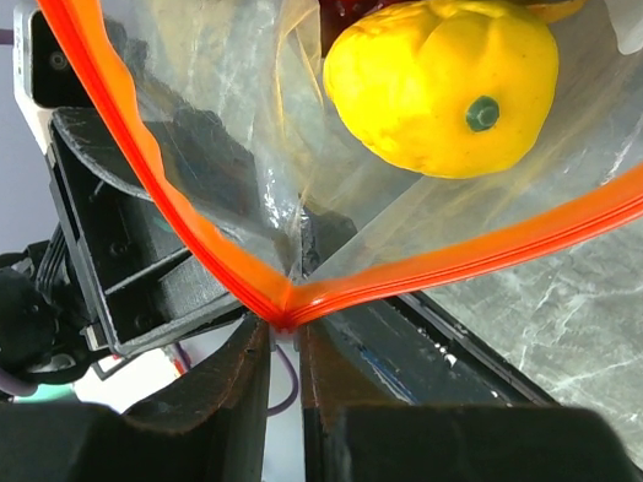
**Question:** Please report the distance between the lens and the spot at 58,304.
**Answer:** 23.6 cm

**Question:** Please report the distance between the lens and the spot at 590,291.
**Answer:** 22.5 cm

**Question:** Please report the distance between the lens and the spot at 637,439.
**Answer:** 23.1 cm

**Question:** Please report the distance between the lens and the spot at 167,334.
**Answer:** 16.4 cm

